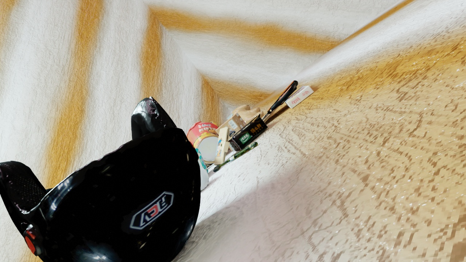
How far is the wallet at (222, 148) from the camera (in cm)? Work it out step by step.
Endpoints: (225, 126), (220, 164)
Real size ~ 11.5 cm
Apparent size = sqrt((225 - 220)**2 + (164 - 126)**2) = 38 px
Focal length ~ 330 px
Depth = focal length * real size / apparent size = 330 * 11.5 / 38 = 99.9 cm
